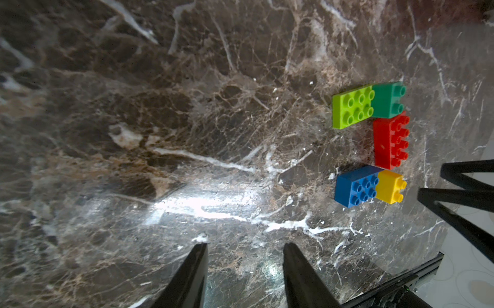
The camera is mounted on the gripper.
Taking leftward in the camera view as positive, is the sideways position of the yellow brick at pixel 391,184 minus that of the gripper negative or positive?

negative

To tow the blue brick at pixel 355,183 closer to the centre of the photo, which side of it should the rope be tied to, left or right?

left

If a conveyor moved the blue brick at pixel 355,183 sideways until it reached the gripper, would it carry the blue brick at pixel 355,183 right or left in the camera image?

left

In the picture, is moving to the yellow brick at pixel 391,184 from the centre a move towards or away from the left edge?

away from

